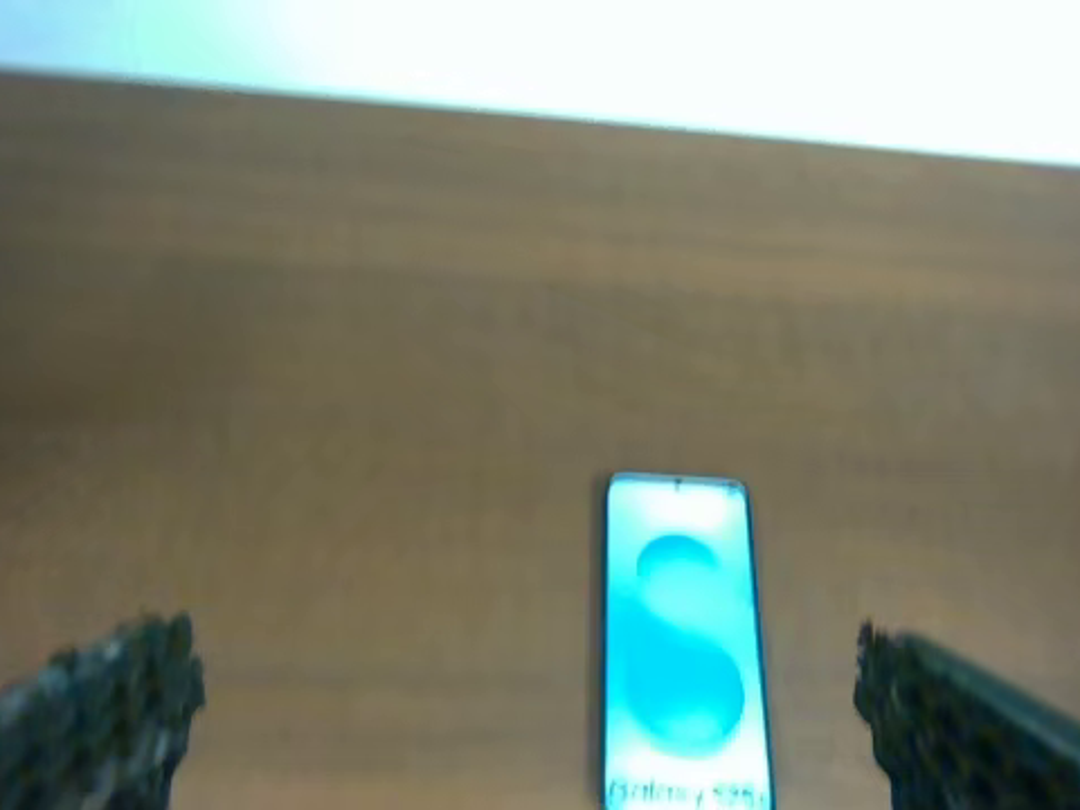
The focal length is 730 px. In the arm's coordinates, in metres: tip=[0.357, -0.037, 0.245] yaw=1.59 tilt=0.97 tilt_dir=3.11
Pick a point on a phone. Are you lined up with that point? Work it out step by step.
Phone: at (685, 685)
Spot straight below the gripper: (500, 771)
Gap right in the picture ≈ 0.082 m
Gap up in the picture ≈ 0.034 m
Picture right, in the arm's axes = (cos(yaw), sin(yaw)) = (cos(1.59), sin(1.59)) = (-0.019, 1.000)
Picture up, in the arm's axes = (-sin(yaw), cos(yaw)) = (-1.000, -0.019)
Move = gap right · picture right + gap up · picture up = 0.082 · (-0.019, 1.000) + 0.034 · (-1.000, -0.019) = (-0.036, 0.081) m
Target = tip + move = (0.357, -0.037) + (-0.036, 0.081) = (0.321, 0.044) m
Distance to move = √((-0.036)² + 0.081²) = 0.089 m
Lined up (within 0.02 m)? 0.089 ≥ 0.02, so no
